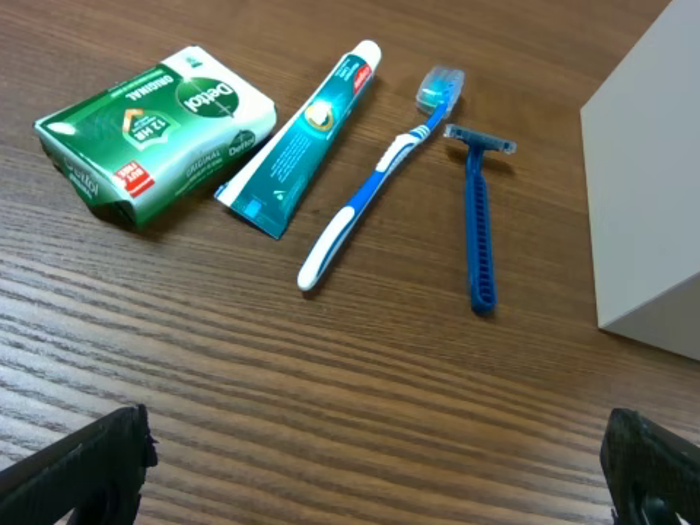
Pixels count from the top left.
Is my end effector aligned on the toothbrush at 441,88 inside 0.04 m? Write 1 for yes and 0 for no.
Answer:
0
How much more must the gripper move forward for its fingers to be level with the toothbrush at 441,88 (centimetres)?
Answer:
24.5 cm
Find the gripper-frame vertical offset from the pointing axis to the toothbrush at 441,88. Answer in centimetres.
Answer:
up: 4.0 cm
